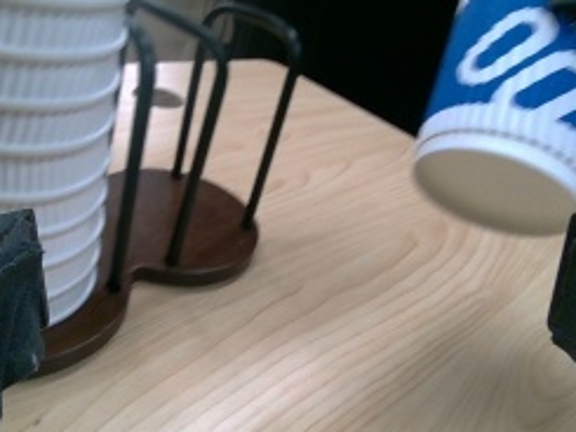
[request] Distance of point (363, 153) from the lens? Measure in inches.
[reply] 20.2 in.
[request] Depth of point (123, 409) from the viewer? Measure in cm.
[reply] 20.0 cm.
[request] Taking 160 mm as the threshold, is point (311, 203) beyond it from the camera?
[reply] Yep.
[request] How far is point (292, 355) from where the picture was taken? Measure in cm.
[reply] 25.4 cm.
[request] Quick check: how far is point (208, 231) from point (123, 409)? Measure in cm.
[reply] 12.4 cm.
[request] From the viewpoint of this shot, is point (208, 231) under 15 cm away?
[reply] Nope.
